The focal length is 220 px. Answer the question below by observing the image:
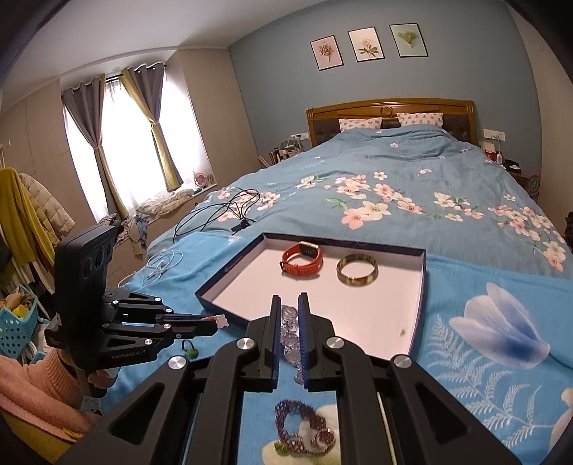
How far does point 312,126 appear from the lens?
2194mm

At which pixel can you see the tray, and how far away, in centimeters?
[229, 267], 36.8 centimeters

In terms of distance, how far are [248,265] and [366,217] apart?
0.342m

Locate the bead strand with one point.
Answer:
[291, 333]

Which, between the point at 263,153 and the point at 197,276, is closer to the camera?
the point at 197,276

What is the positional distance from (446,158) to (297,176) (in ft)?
3.162

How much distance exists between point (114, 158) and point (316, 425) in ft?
8.935

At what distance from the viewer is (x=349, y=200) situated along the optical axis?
636 mm

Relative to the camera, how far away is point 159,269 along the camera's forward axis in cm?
46.5

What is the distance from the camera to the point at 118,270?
5.400 ft

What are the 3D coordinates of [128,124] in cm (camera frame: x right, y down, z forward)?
(-182.4, -140.9, 171.9)

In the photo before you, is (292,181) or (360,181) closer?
(360,181)

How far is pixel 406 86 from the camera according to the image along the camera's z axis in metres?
1.439

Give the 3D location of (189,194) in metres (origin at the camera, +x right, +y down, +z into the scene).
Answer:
(-1.099, -0.606, 2.257)

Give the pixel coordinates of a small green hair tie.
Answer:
(190, 349)

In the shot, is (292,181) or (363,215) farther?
(292,181)

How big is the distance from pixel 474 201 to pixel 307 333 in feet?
2.801

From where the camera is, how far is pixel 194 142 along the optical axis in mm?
2273

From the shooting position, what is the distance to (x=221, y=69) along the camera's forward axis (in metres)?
2.102

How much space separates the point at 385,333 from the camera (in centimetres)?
21.8
